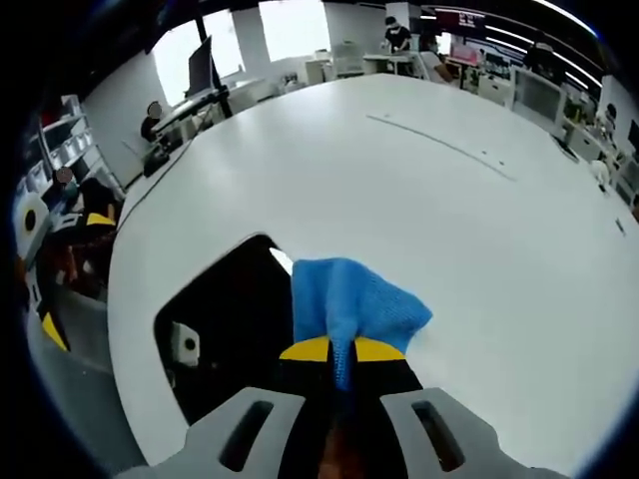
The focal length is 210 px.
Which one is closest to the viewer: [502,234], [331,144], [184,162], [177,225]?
[502,234]

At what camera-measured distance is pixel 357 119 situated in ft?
1.172

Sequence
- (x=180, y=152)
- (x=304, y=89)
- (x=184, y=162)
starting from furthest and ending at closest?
1. (x=304, y=89)
2. (x=180, y=152)
3. (x=184, y=162)

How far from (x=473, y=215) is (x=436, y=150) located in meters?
0.135

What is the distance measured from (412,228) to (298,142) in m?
0.245

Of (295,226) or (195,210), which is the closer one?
(295,226)

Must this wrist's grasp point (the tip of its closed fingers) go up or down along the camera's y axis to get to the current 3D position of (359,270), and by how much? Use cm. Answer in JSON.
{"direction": "up", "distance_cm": 3.8}

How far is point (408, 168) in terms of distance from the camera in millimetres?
239

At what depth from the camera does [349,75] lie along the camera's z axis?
8.296 ft

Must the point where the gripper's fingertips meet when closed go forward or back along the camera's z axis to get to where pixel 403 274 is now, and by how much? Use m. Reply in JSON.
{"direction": "forward", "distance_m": 0.029}

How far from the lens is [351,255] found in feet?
0.570

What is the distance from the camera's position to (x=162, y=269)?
0.633 feet

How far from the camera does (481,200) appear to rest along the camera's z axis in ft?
0.638

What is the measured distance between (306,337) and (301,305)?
0.022m

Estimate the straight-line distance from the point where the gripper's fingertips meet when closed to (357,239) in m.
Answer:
0.082

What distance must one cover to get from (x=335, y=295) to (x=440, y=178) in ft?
0.646

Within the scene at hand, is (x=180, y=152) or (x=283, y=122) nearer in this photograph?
(x=283, y=122)

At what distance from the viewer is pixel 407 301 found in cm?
11.4

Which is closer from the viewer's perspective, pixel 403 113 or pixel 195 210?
pixel 195 210

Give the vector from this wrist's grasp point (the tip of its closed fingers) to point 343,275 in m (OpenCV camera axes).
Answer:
(-0.004, -0.036, 0.004)

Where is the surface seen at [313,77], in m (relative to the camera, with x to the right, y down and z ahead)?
(-0.419, -3.482, 3.361)

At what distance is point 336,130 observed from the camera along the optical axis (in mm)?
332

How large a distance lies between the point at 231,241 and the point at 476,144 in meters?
0.401

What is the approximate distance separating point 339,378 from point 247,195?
0.767ft

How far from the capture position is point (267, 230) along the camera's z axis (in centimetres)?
20.4

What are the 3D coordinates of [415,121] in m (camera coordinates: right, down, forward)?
(0.160, -0.240, 0.337)

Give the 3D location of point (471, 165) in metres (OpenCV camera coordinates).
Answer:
(0.196, -0.112, 0.236)
